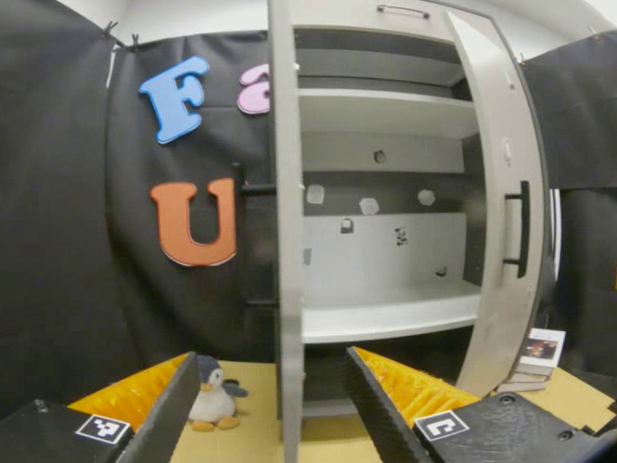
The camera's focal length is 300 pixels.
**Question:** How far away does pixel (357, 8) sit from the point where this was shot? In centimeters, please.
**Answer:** approximately 39.7 centimeters

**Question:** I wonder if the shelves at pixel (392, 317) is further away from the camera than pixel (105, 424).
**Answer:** yes

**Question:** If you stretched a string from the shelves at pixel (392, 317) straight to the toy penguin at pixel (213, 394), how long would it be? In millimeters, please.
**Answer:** approximately 457 millimeters

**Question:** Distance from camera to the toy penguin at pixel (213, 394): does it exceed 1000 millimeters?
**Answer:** no

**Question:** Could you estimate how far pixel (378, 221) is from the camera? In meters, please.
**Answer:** approximately 0.714 meters

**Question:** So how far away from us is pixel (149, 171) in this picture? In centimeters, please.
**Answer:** approximately 88.0 centimeters

